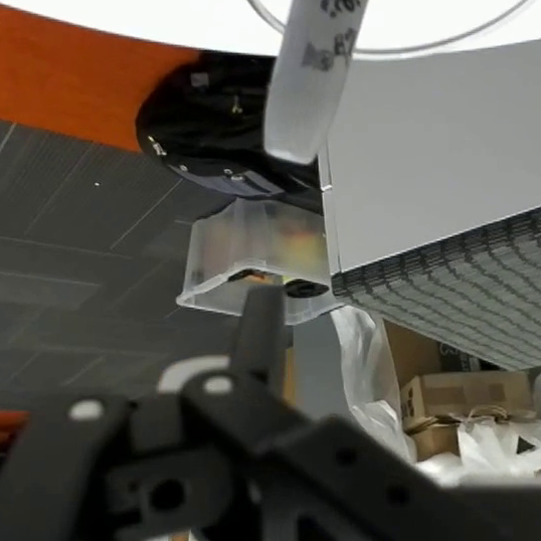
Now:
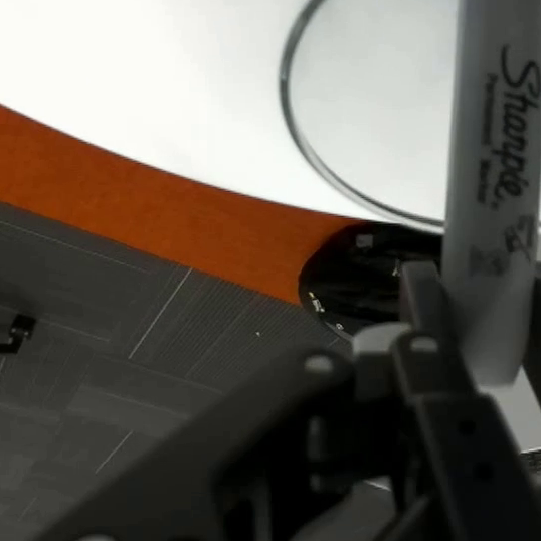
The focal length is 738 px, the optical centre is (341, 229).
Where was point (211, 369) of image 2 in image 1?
[51, 226]
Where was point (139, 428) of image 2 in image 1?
out of view
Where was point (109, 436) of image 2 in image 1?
out of view
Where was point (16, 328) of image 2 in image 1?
out of view
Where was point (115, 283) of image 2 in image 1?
out of view
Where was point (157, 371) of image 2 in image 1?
out of view
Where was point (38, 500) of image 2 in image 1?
out of view
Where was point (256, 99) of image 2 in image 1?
out of view
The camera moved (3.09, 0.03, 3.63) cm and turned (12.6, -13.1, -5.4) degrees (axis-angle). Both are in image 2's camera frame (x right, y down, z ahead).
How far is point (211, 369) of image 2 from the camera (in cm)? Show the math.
Match in image 1: (51, 226)
Lens distortion: small
Without the rotation = (51, 226) rotated by (-12.6, 13.1, 5.4) degrees = (223, 368)
Shift in x = 223 - 211 = 12 px
Pixels from centre = 223 - 341 = -118 px
Depth = (focal length * move right - pixels from centre * move ahead) / shift = (738 * 3.09 - (-118) * 3.63) / 12 = (2280.42 - (-428.34)) / 12 = 2708.76 / 12 = 225.7 cm
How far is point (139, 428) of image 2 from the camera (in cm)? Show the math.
Match in image 1: out of view, so can't triangulate
Depth by eye ~ 275.6 cm
